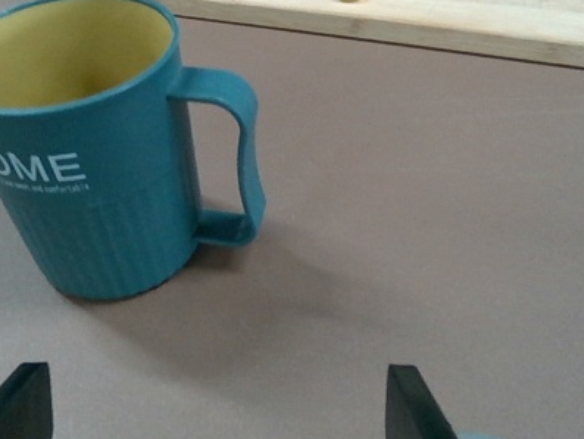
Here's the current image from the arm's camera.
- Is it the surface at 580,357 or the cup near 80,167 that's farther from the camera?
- The surface at 580,357 sits farther back.
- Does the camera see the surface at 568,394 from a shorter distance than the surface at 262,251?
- Yes
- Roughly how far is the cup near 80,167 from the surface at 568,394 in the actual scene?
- It comes to 17.9 cm.
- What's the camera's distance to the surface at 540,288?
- 23.2 cm from the camera.
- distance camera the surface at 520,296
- I'd say 22.9 cm.
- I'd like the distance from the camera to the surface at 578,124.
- About 30.2 cm.
